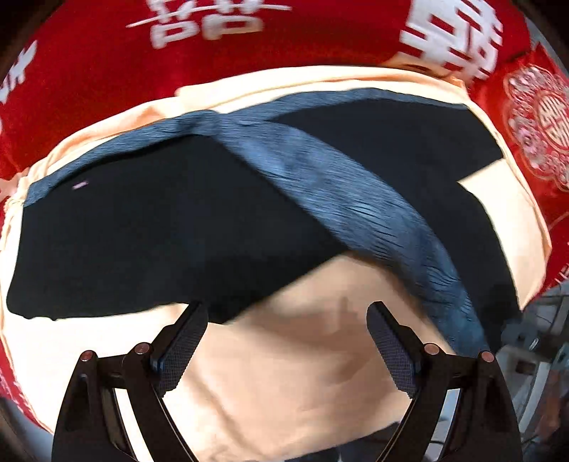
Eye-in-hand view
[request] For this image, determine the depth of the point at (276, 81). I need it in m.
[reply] The camera is 0.218 metres from the point at (276, 81).
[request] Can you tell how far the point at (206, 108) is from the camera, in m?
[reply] Looks like 0.212 metres.
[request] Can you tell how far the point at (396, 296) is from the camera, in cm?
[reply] It's 15.7 centimetres away.
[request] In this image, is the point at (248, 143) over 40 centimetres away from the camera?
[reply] no
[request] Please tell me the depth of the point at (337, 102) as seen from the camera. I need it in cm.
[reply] Approximately 20.0 centimetres.
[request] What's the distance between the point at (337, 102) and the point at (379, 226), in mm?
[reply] Roughly 150 millimetres in a straight line.
